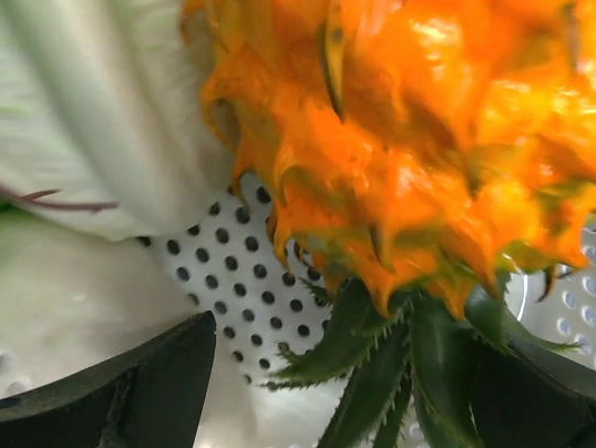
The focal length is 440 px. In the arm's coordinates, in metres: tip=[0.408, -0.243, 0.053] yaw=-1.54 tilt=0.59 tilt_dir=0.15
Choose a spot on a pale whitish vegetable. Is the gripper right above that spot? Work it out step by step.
Pale whitish vegetable: pixel (72, 298)
Spot straight below the gripper: (336, 322)
Gap right in the image: about -0.078 m
Gap up in the image: about 0.015 m
Image right, in the arm's axes = (cos(yaw), sin(yaw)) = (cos(-1.54), sin(-1.54)) = (0.031, -1.000)
Image up, in the arm's axes = (-sin(yaw), cos(yaw)) = (1.000, 0.031)
Move = gap right * image right + gap up * image up = -0.078 * (0.031, -1.000) + 0.015 * (1.000, 0.031) = (0.013, 0.078) m
Target = tip + move = (0.408, -0.243) + (0.013, 0.078) = (0.421, -0.165) m
Distance to move = sqrt(0.013^2 + 0.078^2) = 0.079 m
Lined up (within 0.02 m)? 0.079 >= 0.02, so no
